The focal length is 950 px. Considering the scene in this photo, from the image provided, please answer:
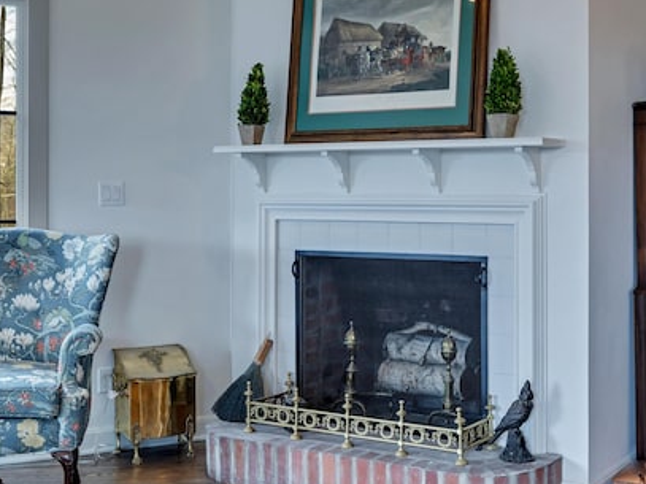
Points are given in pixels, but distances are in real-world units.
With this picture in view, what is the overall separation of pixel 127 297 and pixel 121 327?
0.14m

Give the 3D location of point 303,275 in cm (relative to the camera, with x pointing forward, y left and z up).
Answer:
(432, 9, -15)

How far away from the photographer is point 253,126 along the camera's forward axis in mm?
4244

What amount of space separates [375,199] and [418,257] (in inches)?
12.3

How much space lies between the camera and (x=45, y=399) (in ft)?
11.4

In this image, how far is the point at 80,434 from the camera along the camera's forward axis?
3.54 m

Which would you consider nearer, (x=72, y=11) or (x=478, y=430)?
(x=478, y=430)

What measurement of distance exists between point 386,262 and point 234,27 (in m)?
1.37

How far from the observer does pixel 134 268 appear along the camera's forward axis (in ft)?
15.1

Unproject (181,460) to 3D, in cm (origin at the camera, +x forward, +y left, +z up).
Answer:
(439, 64, -99)

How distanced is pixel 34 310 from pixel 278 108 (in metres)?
1.37

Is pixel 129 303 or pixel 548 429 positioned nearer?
pixel 548 429

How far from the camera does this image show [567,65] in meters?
3.55

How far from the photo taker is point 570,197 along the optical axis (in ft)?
11.7

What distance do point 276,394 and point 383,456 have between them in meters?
0.82

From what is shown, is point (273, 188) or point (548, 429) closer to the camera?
point (548, 429)

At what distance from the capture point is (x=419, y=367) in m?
4.07

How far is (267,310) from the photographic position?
4.42 meters

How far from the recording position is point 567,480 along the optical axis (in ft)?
11.8

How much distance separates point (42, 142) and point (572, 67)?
7.94 ft

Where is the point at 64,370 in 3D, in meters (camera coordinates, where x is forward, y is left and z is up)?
(3.56, 0.94, -0.47)
